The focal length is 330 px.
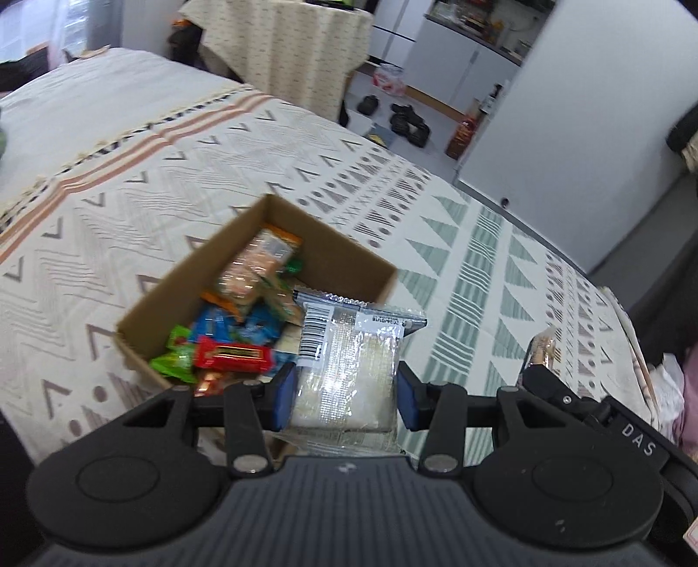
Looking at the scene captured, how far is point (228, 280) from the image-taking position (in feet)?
0.891

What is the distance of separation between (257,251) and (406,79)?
2.685 metres

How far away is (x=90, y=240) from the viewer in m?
0.308

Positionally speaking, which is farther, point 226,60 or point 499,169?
point 499,169

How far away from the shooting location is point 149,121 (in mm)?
486

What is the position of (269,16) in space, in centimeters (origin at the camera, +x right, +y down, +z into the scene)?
(-19.2, -68.1, 57.3)

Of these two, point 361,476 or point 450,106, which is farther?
point 450,106

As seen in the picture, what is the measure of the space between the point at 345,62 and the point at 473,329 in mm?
816

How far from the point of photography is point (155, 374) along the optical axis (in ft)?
0.585

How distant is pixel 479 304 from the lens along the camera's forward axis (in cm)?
44.3

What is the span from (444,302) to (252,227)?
0.872ft

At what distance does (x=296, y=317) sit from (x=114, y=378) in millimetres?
188

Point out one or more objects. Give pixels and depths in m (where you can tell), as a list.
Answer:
- patterned cloth (458, 244): 0.520 m
- clear packet (349, 371)

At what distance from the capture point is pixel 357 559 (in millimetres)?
36

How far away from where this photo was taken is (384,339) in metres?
0.147

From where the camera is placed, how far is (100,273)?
0.290 metres

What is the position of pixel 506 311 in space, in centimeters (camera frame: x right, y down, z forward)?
(24.4, 3.2, 45.2)

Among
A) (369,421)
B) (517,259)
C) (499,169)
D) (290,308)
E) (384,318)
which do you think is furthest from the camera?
(499,169)
